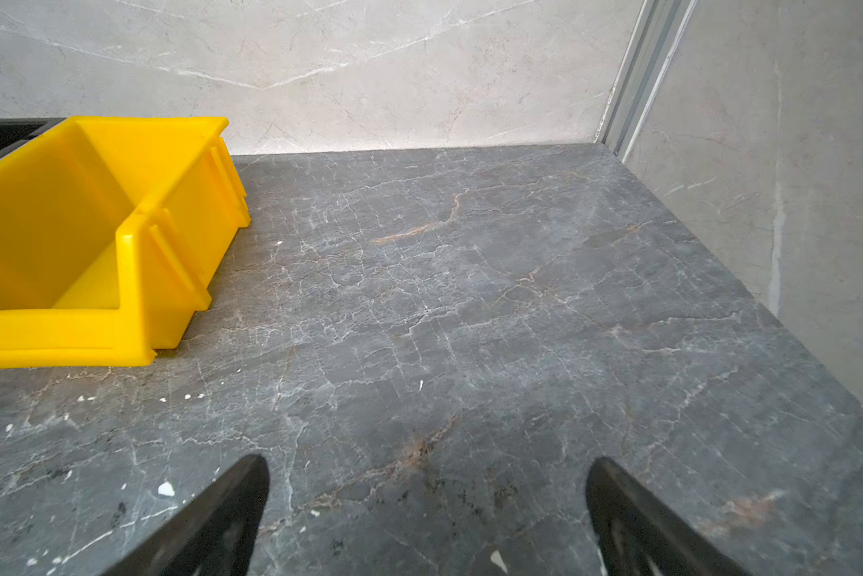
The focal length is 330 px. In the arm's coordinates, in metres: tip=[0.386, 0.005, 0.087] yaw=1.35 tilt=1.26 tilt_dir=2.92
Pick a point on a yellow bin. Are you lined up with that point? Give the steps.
Yellow bin: at (115, 206)
Spot straight below the gripper: (422, 534)
Offset right in the image ≈ -0.265 m
Offset up in the image ≈ 0.211 m
Image right, in the arm's axes = (cos(yaw), sin(yaw)) = (cos(1.35), sin(1.35)) = (0.219, 0.976)
Image up, in the arm's axes = (-sin(yaw), cos(yaw)) = (-0.976, 0.219)
Move = offset right × image right + offset up × image up = -0.265 × (0.219, 0.976) + 0.211 × (-0.976, 0.219) = (-0.264, -0.212) m
New position = tip + move = (0.386, 0.005) + (-0.264, -0.212) = (0.122, -0.207) m
Length of the move = √((-0.264)² + (-0.212)²) = 0.339 m
Lined up (within 0.02 m)? 0.339 ≥ 0.02, so no
